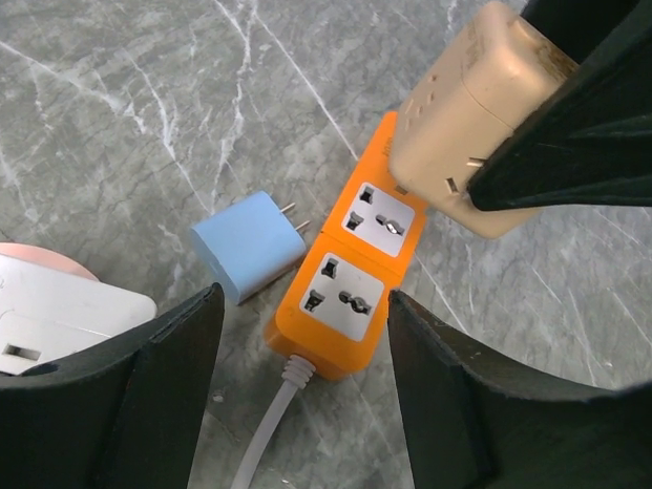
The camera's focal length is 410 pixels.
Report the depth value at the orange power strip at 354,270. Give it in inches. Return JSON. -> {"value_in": 8.0}
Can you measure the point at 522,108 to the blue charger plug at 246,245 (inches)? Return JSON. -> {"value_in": 5.0}
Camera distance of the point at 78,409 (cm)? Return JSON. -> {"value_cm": 6.1}
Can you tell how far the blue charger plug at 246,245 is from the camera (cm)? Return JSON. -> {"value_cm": 19.6}
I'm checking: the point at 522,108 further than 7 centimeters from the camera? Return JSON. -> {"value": true}
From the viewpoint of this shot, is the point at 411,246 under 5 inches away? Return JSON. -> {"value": false}
